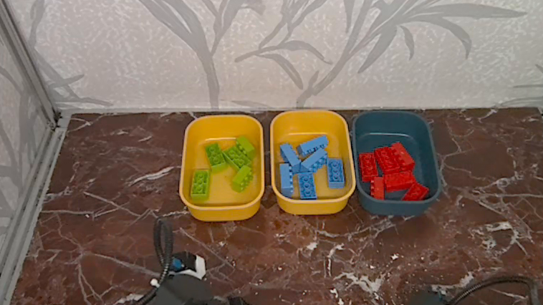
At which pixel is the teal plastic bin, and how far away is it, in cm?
(421, 144), 113.7 cm
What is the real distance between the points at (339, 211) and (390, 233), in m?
0.11
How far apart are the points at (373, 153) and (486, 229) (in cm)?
26.9
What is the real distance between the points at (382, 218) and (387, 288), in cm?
15.0
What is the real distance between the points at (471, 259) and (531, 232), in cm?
14.3
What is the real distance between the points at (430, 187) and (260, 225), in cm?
34.9
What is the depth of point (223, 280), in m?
0.96
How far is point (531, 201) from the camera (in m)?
1.08
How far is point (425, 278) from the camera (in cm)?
96.8
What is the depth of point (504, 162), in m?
1.15
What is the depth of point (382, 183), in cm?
107.1
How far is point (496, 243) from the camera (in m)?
1.01
